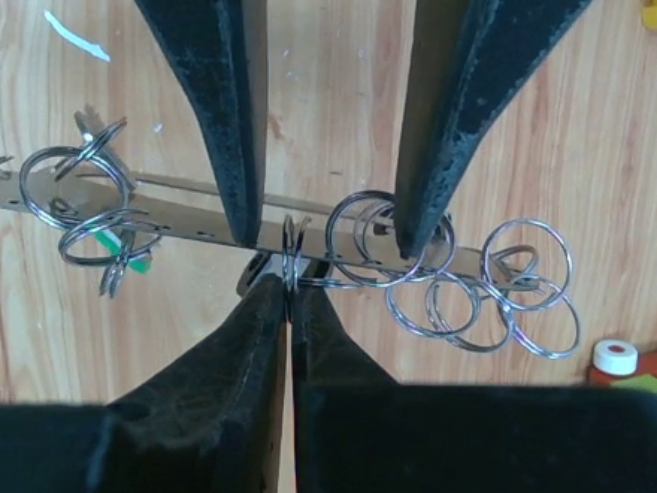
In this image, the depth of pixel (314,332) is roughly 108mm.
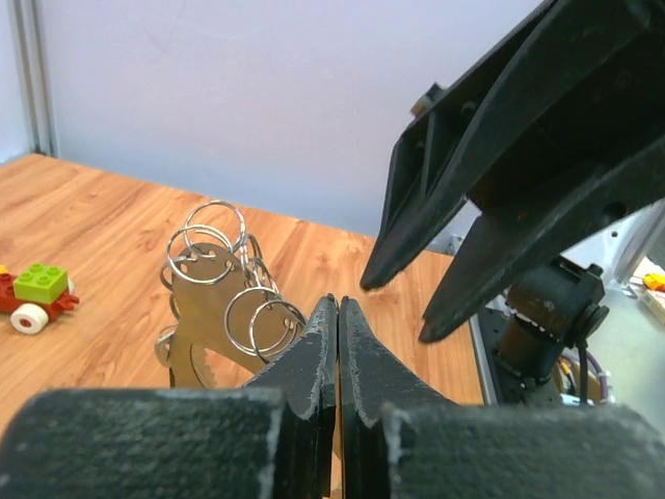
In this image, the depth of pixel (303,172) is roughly 765mm.
